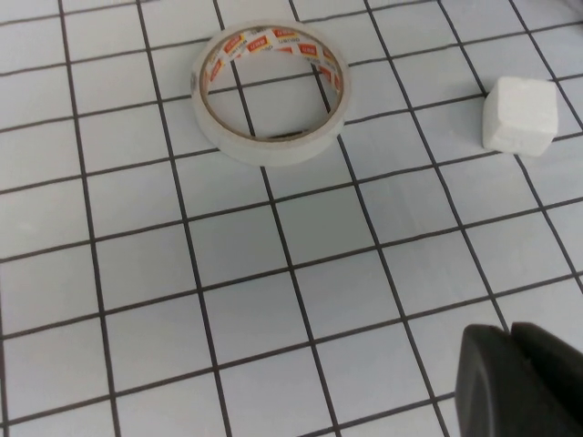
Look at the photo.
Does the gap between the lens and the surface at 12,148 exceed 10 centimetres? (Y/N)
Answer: Y
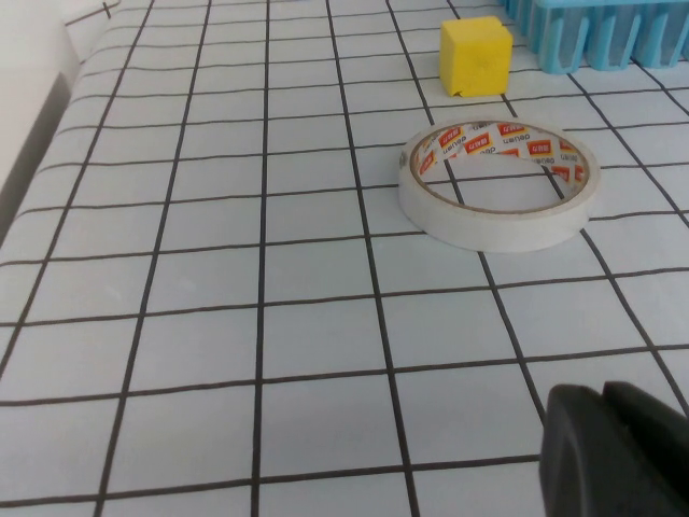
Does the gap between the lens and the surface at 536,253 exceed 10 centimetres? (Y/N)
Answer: Y
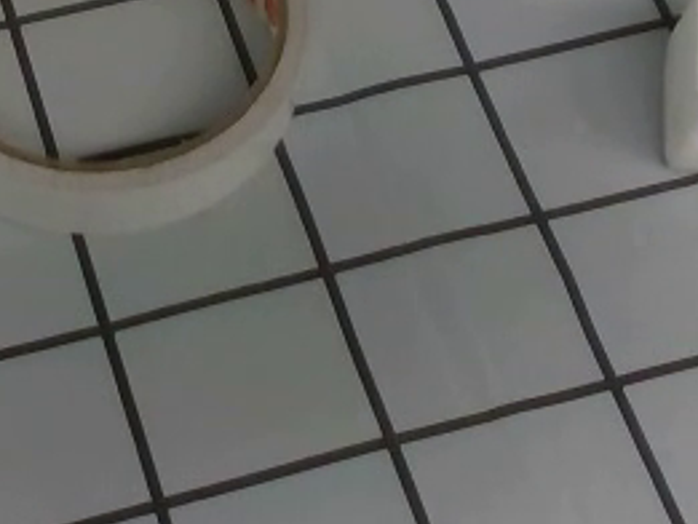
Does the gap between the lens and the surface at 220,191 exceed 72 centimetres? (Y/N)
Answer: N
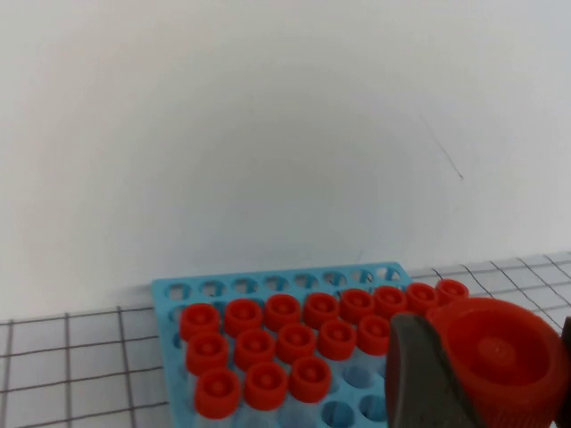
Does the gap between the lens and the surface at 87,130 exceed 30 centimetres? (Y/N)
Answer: Y
